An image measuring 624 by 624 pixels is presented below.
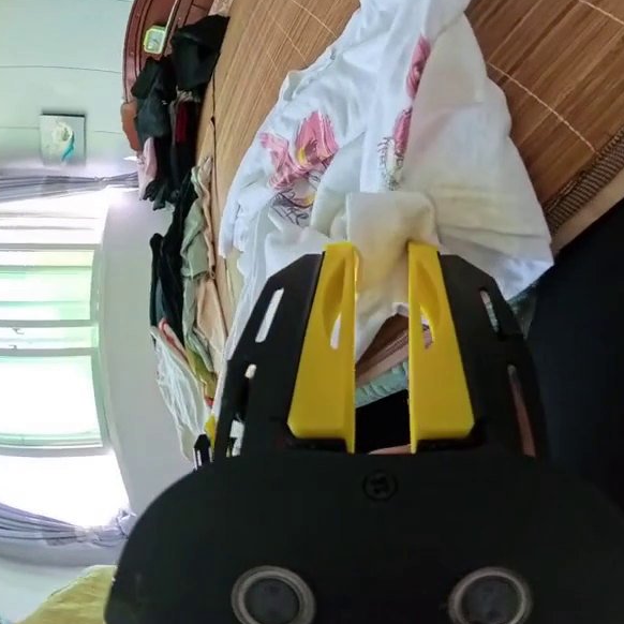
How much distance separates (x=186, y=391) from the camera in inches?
39.50

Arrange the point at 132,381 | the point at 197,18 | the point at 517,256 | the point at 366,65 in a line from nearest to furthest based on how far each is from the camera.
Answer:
the point at 517,256 → the point at 366,65 → the point at 197,18 → the point at 132,381

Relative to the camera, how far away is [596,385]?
106 mm

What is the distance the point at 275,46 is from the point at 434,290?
69.9 centimetres

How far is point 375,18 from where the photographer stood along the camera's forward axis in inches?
7.62

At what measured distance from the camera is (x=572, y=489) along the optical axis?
0.124 feet

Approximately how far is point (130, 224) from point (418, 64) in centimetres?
281.4

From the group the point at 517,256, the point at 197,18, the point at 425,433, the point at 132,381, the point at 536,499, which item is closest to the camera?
the point at 536,499

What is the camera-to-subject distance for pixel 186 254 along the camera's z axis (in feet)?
3.190

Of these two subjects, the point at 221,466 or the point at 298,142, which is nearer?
the point at 221,466

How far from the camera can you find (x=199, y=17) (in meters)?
1.223

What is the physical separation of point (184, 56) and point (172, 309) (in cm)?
132.4

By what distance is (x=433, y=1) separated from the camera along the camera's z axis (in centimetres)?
9.3

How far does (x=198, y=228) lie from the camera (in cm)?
96.5

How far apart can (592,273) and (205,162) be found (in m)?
1.209

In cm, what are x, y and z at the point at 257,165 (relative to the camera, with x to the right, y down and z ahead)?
(-8.8, -20.8, 40.9)

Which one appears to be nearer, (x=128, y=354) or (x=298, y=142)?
(x=298, y=142)

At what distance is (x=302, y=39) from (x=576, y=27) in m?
0.474

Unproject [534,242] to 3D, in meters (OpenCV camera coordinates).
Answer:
(0.108, -0.031, 0.116)

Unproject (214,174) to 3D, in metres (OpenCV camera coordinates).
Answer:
(-0.335, -0.427, 0.903)

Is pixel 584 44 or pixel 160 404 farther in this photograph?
pixel 160 404

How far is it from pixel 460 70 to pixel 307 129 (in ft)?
0.678

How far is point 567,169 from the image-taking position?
0.332 feet
